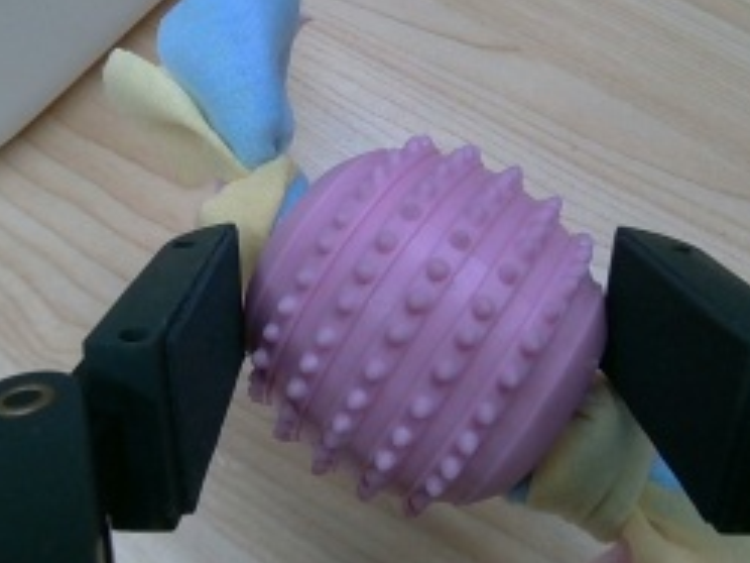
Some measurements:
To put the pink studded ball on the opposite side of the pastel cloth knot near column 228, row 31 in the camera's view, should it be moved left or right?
left

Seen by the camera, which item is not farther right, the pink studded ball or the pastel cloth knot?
the pastel cloth knot

